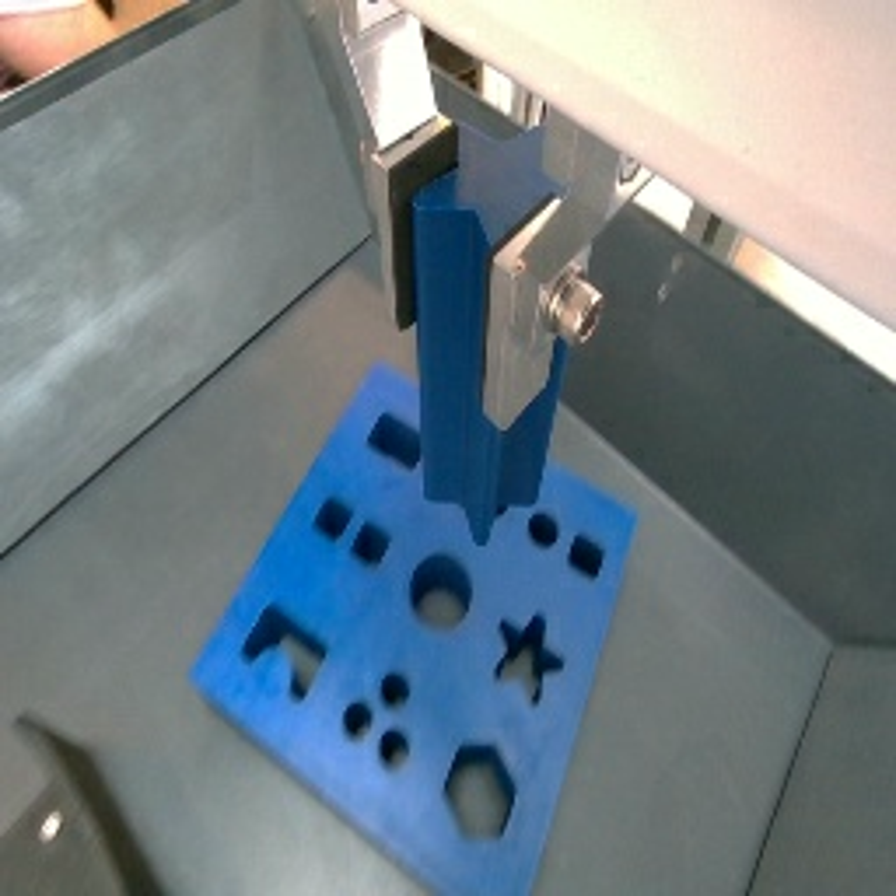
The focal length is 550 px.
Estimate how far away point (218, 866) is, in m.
0.346
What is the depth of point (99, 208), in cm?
46.1
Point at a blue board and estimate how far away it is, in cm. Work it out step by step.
Pixel: (432, 687)
Endpoints: (266, 543), (577, 725)
Size in the image = sqrt((577 - 266)^2 + (725 - 543)^2) = 360 px
Physical size: about 22.8 cm
Distance from the camera = focal length * physical size / size in the image = 550 * 22.8 / 360 = 34.8 cm
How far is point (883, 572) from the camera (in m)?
0.364
